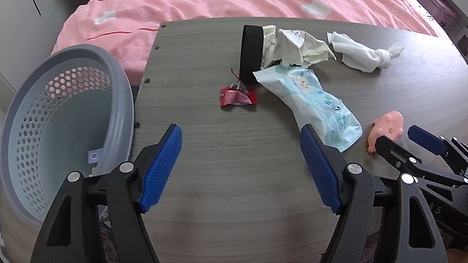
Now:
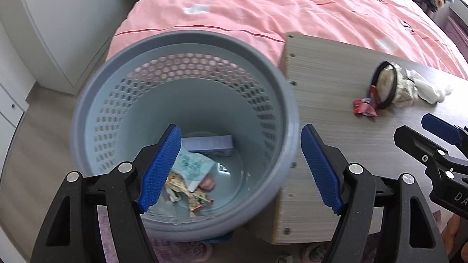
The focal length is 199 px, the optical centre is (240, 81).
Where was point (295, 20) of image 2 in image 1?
[203, 4]
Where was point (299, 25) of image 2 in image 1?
[205, 9]
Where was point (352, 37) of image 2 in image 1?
[270, 8]
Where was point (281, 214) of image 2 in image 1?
hidden
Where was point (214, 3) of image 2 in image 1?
[120, 7]
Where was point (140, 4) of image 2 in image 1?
[67, 24]
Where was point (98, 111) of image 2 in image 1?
[17, 135]
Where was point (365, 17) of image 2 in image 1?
out of view
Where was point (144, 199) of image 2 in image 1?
on the gripper
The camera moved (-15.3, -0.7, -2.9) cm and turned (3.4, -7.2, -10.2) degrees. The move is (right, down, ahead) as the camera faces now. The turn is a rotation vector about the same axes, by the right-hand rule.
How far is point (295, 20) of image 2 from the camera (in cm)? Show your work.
Same point in image 1: (203, 4)
Lens distortion: too large to triangulate
Estimated depth ≈ 51.5 cm
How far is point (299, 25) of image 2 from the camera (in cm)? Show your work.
Same point in image 1: (205, 9)
Lens distortion: too large to triangulate
Estimated depth ≈ 50.2 cm
